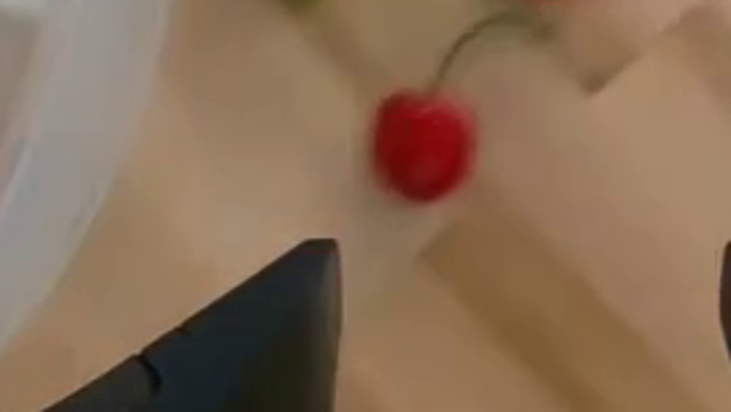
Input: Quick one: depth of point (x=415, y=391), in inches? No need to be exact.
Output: Close to 8 in.
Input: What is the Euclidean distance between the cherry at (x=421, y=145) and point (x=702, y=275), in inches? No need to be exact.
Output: Best guess: 3 in.
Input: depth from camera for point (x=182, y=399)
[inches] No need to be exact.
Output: Depth: 3 in.
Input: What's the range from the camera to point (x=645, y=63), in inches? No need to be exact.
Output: That's 8 in.
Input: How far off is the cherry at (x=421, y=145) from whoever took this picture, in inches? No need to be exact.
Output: The camera is 8 in from the cherry at (x=421, y=145).
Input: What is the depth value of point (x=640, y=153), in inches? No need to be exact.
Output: It's 8 in away.
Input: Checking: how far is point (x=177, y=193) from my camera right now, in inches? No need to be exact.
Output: Looks like 8 in.
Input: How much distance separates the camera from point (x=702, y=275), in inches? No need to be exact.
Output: I'd say 8 in.
